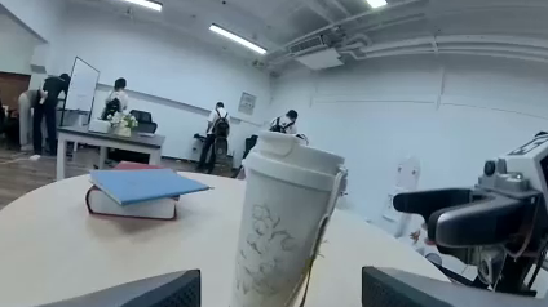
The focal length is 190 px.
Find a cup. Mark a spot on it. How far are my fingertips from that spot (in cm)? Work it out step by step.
Where the fingertips would meet: pixel (299, 266), depth ≈ 11.0 cm
Cup: pixel (279, 235), depth ≈ 14.5 cm
Forward = object depth − fingertip depth = 14.5 − 11.0 = 3.5 cm
Right of the fingertips ≈ -1.3 cm
Down from the fingertips ≈ -0.9 cm
Total distance = √(forward² + right² + down²) = √(3.5² + (-1.3)² + (-0.9)²) = 3.8 cm
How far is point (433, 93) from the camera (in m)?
2.432
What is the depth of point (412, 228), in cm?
246.6
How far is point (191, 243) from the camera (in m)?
0.318
